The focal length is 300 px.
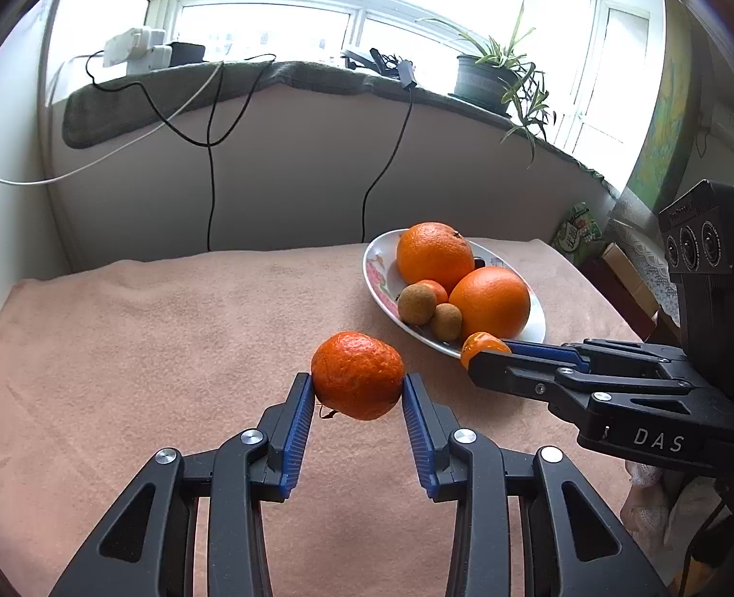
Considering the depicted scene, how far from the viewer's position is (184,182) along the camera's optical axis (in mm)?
306

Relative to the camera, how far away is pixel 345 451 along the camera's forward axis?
15.2cm

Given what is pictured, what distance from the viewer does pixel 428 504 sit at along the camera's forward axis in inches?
5.22

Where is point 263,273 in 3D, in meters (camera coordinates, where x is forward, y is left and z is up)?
(0.250, 0.092, 0.022)

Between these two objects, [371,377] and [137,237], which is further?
[137,237]

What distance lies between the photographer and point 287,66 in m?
0.267

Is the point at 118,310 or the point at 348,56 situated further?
the point at 348,56

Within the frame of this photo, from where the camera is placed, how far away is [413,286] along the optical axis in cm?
19.5

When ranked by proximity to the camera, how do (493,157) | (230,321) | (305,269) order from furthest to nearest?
1. (493,157)
2. (305,269)
3. (230,321)

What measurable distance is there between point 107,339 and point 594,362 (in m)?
0.326

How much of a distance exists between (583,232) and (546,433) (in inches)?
29.78

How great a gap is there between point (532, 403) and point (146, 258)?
19.64 inches

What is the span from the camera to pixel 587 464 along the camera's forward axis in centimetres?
15.6

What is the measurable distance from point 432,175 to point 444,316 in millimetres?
353

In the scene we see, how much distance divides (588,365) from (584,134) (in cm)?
221.5

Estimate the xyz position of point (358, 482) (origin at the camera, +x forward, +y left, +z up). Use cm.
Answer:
(13.9, 0.4, -10.0)

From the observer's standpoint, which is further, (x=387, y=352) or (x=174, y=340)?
(x=174, y=340)

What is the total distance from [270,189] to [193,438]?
0.328 metres

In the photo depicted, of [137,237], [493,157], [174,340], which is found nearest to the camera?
[174,340]

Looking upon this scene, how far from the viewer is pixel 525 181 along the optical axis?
0.570m

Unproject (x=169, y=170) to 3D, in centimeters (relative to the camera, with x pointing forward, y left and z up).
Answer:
(28.7, 24.9, 16.4)

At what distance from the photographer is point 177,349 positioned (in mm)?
173

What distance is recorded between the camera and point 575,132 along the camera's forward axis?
140.7 centimetres
